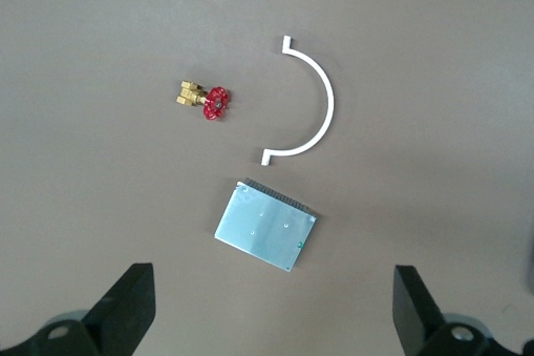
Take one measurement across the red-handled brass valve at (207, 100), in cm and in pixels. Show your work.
Actual size ~ 7.3 cm
Opposite edges: (181, 92), (227, 107)
Apparent size = sqrt((227 - 181)**2 + (107 - 92)**2) = 48 px
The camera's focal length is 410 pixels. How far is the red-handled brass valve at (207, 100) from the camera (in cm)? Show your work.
Distance from the camera = focal length * actual size / apparent size = 410 * 7.3 / 48 = 62.4 cm
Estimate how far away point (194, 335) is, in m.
0.685
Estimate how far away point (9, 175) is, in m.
0.671
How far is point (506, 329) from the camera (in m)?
0.654
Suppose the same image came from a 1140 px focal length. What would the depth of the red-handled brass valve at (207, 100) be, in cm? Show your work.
Distance from the camera = focal length * actual size / apparent size = 1140 * 7.3 / 48 = 173.4 cm
